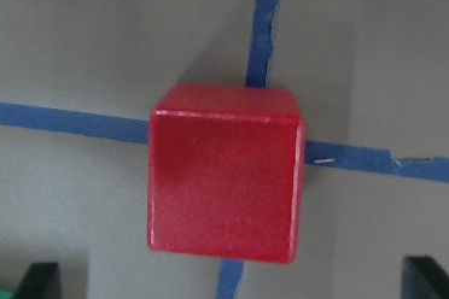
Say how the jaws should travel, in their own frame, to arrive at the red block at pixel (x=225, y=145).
right: 1 mm; up: 31 mm; forward: 25 mm
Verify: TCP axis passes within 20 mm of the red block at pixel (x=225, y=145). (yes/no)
no
